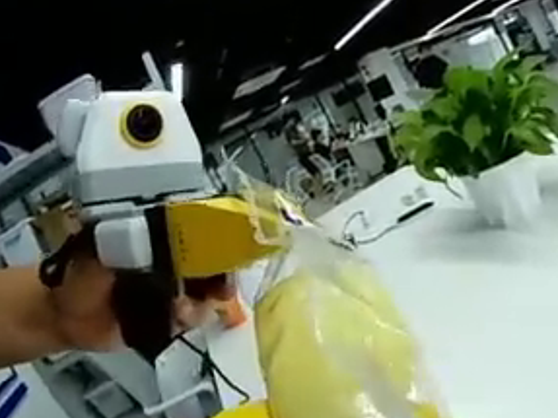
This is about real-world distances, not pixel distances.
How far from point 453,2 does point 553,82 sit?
513.2 cm

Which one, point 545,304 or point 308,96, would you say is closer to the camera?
point 545,304

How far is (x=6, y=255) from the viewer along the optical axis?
7.436 feet

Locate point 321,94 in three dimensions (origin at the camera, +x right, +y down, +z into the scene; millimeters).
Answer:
(580, -1623, 5612)

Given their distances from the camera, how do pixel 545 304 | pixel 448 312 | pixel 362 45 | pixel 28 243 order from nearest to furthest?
pixel 545 304 → pixel 448 312 → pixel 28 243 → pixel 362 45

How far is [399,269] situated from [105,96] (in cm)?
73.9

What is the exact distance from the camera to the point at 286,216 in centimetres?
12.6

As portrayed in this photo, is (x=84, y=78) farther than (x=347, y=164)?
No

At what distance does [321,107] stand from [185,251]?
18.825 ft

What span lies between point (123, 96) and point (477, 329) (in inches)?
19.64

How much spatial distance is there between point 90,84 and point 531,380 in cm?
263.4

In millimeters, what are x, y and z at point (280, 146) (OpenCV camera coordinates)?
(20, -883, 5782)

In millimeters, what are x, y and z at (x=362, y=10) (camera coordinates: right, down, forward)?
(1060, -2691, 4994)

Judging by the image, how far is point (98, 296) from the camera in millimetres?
234

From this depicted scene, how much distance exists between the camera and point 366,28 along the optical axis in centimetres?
522.8

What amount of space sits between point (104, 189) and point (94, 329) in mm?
104

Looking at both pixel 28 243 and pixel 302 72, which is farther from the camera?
pixel 302 72

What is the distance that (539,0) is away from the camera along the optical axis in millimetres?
4123

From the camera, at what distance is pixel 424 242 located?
903 millimetres

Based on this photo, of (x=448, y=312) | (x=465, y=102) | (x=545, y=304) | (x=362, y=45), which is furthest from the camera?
(x=362, y=45)

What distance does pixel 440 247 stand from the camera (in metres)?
0.814

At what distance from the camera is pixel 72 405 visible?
7.782ft

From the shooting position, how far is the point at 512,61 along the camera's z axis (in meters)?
0.641
